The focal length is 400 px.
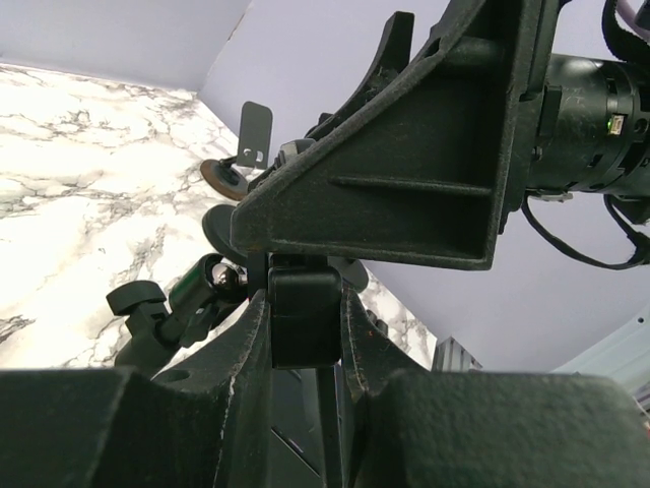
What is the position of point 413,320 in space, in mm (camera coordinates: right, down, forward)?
(166, 139, 775)

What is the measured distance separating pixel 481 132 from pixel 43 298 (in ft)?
1.15

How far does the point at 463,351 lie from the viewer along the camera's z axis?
81.3 cm

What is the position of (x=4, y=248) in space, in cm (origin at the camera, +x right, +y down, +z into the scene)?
(-27.0, 0.0, 32.8)

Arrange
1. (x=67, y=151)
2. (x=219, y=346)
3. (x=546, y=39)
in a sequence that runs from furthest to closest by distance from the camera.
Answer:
(x=67, y=151)
(x=546, y=39)
(x=219, y=346)

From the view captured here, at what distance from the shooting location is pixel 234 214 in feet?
0.42

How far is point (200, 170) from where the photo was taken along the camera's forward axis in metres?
0.62

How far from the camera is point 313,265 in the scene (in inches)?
5.34

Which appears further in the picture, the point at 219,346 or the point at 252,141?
the point at 252,141

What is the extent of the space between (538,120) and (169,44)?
0.73 m

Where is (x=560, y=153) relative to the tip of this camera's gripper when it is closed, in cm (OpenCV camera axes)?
(9.6, -5.6, 0.4)

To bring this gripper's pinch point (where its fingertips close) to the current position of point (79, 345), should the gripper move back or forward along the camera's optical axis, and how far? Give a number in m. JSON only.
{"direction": "forward", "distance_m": 0.166}

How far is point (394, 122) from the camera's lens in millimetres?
121

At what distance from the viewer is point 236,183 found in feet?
2.13

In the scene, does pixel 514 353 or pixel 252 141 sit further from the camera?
pixel 514 353

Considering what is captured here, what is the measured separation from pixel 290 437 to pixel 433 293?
741 millimetres

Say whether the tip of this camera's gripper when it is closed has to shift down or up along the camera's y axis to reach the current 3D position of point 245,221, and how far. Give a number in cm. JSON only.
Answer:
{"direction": "up", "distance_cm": 2.8}

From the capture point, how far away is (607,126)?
0.494 ft

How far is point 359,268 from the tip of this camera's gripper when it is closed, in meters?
0.58

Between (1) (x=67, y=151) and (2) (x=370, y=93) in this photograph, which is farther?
(1) (x=67, y=151)

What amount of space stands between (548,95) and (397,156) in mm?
69

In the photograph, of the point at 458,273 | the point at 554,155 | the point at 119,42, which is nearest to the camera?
the point at 554,155

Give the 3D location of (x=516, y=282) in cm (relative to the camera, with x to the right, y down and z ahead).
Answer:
(35.3, 6.2, 74.4)

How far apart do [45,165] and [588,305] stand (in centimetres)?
84.7

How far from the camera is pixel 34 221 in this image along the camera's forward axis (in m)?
0.36

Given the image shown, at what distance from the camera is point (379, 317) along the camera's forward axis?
0.69 metres

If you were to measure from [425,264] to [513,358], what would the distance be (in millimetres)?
769
